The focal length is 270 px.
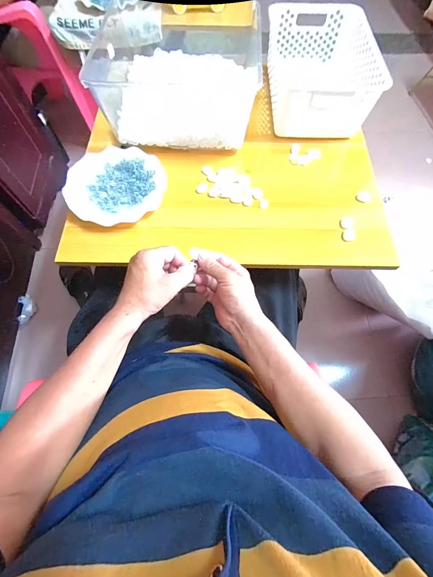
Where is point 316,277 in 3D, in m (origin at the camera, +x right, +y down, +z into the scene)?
(0.377, -0.040, 1.029)

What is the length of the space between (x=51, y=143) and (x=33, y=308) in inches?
25.59

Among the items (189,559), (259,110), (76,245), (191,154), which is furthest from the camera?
(259,110)

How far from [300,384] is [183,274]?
0.678ft

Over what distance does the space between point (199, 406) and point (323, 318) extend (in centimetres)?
85.3

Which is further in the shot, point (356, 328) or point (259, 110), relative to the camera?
point (356, 328)

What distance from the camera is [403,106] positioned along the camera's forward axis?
146.4 cm

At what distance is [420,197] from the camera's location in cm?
58.4

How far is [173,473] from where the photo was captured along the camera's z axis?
0.238m

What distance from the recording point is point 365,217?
0.514 m

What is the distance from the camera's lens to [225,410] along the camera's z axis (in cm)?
31.6

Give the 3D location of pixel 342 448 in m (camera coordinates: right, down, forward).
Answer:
(0.142, 0.179, 0.310)

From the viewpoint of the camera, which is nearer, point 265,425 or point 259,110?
point 265,425

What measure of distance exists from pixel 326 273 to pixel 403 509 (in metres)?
0.830

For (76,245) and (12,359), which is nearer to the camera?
(76,245)

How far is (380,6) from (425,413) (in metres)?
2.170

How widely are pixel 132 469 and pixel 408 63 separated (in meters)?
2.059

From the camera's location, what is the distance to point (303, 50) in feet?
2.211

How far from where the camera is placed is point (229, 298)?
374 mm

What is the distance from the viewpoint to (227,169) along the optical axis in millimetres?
555

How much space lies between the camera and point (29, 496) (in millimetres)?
282

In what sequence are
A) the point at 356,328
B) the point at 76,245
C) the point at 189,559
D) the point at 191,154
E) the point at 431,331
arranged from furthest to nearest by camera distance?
the point at 356,328 > the point at 431,331 > the point at 191,154 > the point at 76,245 > the point at 189,559

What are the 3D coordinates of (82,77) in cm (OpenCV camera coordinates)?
(-22.3, -35.0, 45.1)
